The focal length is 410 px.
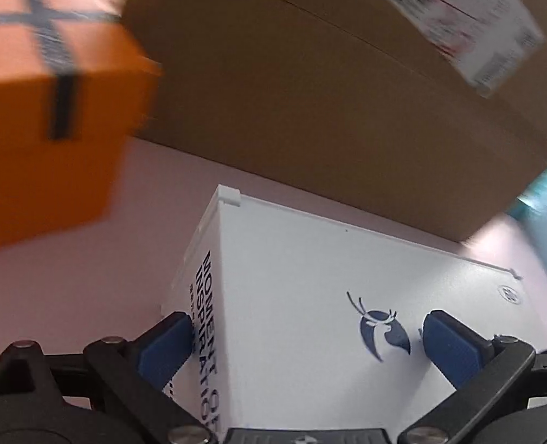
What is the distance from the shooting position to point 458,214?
383 mm

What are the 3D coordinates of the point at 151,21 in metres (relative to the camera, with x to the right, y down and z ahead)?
(-0.079, -0.125, 0.226)

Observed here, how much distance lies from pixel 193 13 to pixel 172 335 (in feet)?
0.638

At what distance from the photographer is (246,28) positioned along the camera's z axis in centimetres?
23.6

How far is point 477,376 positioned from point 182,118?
260 mm

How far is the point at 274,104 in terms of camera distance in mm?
280

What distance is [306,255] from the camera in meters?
0.150

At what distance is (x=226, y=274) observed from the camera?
12.8 cm

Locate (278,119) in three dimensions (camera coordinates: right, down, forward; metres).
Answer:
(0.003, -0.075, 0.291)

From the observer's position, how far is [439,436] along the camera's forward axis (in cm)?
5.9

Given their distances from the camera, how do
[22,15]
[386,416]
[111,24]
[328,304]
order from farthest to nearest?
[111,24] > [22,15] > [328,304] > [386,416]

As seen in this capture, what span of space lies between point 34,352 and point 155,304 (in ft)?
0.437

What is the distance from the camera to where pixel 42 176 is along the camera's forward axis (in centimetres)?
17.2

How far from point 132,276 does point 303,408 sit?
149 mm

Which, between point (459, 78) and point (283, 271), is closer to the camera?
point (283, 271)

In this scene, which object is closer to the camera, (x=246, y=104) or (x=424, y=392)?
(x=424, y=392)

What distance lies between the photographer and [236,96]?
0.901 feet

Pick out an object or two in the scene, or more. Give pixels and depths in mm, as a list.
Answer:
- brown carton [333, 32]: 240 mm
- white box [333, 302]: 139 mm
